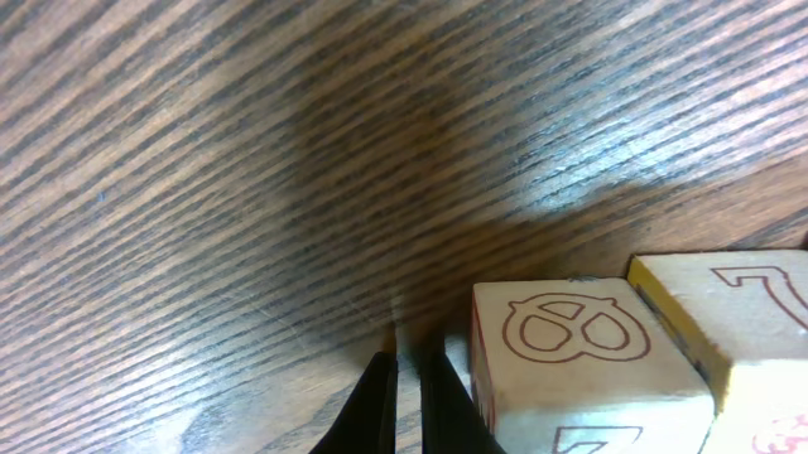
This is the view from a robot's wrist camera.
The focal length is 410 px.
* **the red-line drawing near (x=543, y=307) major axis length:** 2.3 cm
* **the pretzel block near (x=587, y=386) camera range:** 6.0 cm
